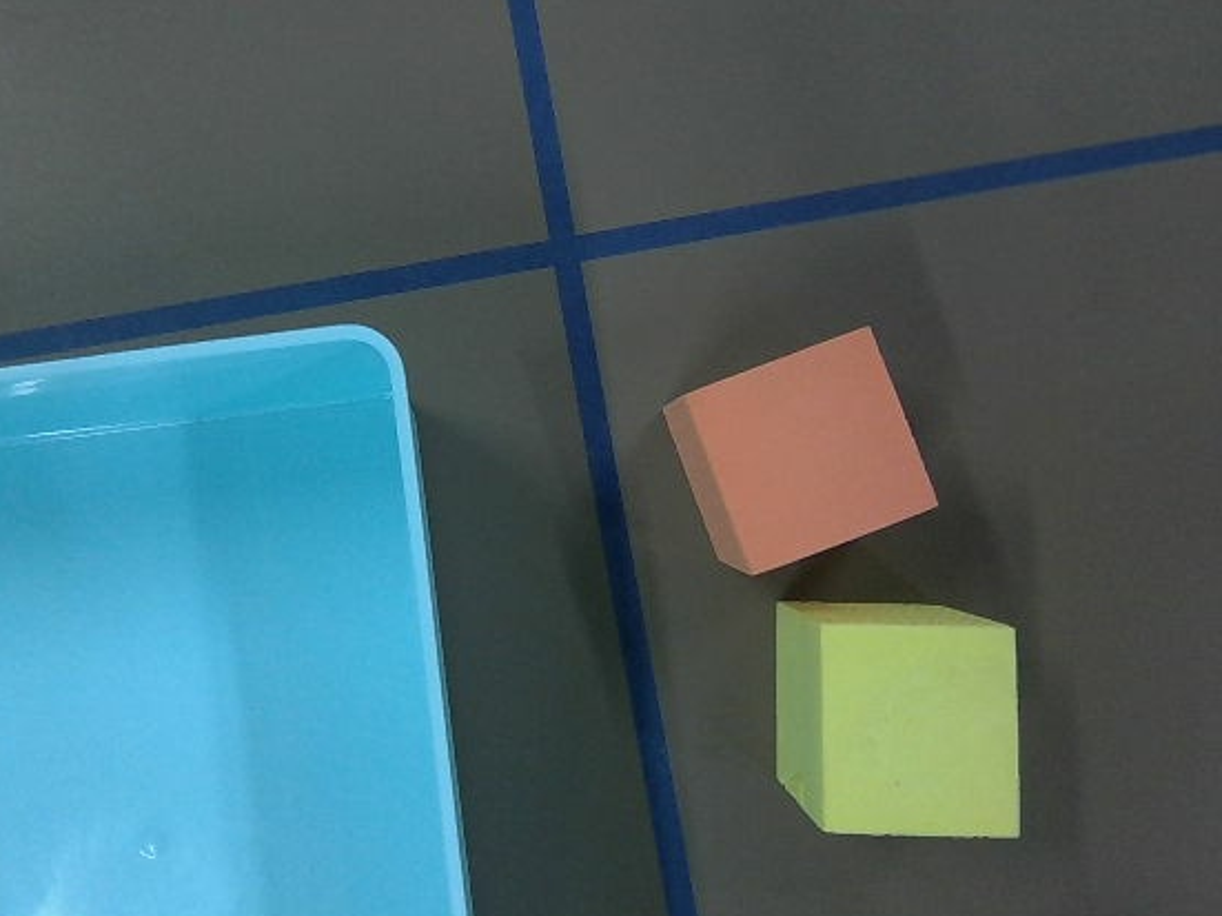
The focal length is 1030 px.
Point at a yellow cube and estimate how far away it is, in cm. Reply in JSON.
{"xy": [899, 710], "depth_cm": 32.0}
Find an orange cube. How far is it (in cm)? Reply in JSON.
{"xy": [801, 455], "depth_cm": 32.3}
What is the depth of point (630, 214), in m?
0.386
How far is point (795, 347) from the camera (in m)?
0.382
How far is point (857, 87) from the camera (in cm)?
38.6
